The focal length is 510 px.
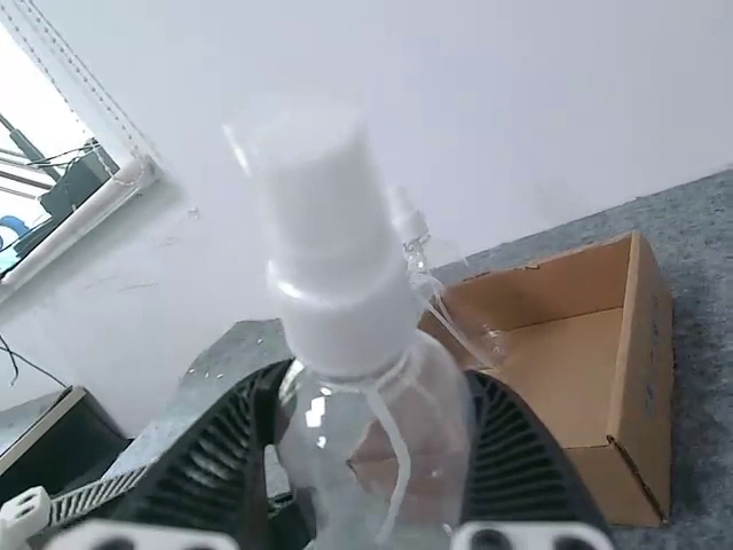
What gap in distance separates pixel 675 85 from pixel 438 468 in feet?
1.24

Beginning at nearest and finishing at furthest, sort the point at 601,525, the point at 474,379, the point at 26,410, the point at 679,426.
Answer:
the point at 601,525 < the point at 474,379 < the point at 679,426 < the point at 26,410

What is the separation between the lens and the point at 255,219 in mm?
602

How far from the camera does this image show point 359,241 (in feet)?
0.27

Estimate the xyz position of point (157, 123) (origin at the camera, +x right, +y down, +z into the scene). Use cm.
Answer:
(-23.9, -16.6, 56.5)

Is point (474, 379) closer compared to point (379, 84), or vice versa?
point (474, 379)

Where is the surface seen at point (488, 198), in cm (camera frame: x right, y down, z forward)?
(10.4, -7.2, 48.2)

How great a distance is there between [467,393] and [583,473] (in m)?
0.13

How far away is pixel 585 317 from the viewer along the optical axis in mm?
346

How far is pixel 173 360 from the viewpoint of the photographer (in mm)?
851

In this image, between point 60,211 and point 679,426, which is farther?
point 60,211

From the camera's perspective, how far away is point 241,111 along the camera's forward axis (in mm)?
520

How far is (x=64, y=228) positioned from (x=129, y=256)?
0.09m

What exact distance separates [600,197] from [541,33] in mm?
143

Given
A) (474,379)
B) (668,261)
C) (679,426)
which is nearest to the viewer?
(474,379)

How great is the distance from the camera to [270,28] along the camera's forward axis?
0.46m

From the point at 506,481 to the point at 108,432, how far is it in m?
1.15

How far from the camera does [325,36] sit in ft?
1.47

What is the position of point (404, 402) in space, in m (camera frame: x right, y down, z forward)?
(0.005, 0.025, 0.101)

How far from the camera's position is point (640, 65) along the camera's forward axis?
37.3 centimetres

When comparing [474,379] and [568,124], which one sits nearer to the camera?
[474,379]

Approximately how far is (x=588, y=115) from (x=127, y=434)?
3.447ft

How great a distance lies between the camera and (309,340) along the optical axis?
0.308 ft
